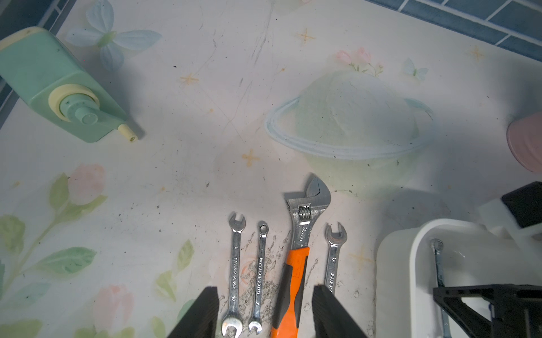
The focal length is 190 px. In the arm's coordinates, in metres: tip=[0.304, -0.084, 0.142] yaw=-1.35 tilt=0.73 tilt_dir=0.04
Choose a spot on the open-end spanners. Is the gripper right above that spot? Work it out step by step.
Open-end spanners: at (236, 263)
Where the gripper would land: (247, 255)
Offset right in the picture: about -0.012 m
Offset up in the picture: about -0.009 m
Picture right, in the arm's axes = (cos(yaw), sin(yaw)) = (cos(-1.35), sin(-1.35)) = (0.219, -0.976)
Picture up, in the arm's axes = (-sin(yaw), cos(yaw)) = (0.976, 0.219)
Move = offset right * picture right + offset up * picture up = -0.012 * (0.219, -0.976) + (-0.009) * (0.976, 0.219) = (-0.011, 0.010) m
Target = tip + move = (0.304, -0.084) + (-0.011, 0.010) = (0.293, -0.074) m
Distance to move = sqrt((-0.011)^2 + 0.010^2) = 0.015 m
Lined up (within 0.02 m)? 0.015 < 0.02, so yes
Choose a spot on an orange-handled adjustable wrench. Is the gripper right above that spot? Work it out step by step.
Orange-handled adjustable wrench: at (293, 280)
Where the gripper would land: (247, 255)
Offset right in the picture: about 0.051 m
Offset up in the picture: about -0.025 m
Picture right, in the arm's axes = (cos(yaw), sin(yaw)) = (cos(-1.35), sin(-1.35)) = (0.219, -0.976)
Picture up, in the arm's axes = (-sin(yaw), cos(yaw)) = (0.976, 0.219)
Move = offset right * picture right + offset up * picture up = 0.051 * (0.219, -0.976) + (-0.025) * (0.976, 0.219) = (-0.013, -0.055) m
Target = tip + move = (0.304, -0.084) + (-0.013, -0.055) = (0.291, -0.139) m
Distance to move = sqrt((-0.013)^2 + (-0.055)^2) = 0.057 m
Lined up (within 0.02 m)? 0.057 >= 0.02, so no
